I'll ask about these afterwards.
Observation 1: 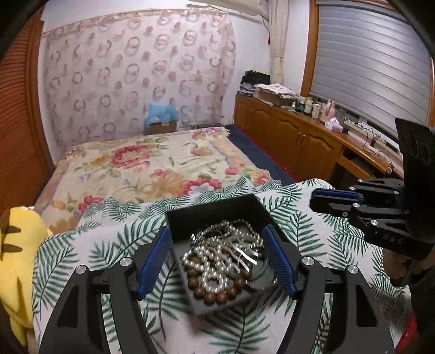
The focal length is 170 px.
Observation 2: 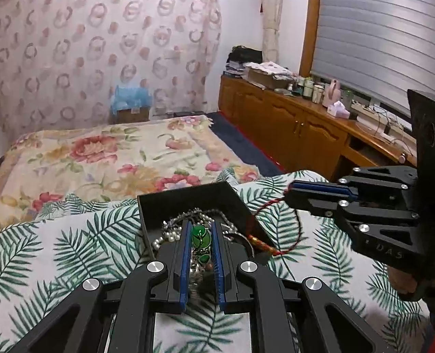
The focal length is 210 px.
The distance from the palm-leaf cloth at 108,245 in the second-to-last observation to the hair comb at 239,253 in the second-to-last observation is 18.9 centimeters.
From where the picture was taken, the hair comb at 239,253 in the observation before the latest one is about 20.2 centimeters away.
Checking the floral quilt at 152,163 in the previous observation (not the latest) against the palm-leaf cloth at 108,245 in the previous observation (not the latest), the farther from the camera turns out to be the floral quilt.
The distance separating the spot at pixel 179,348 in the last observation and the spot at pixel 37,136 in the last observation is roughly 134.6 centimeters.
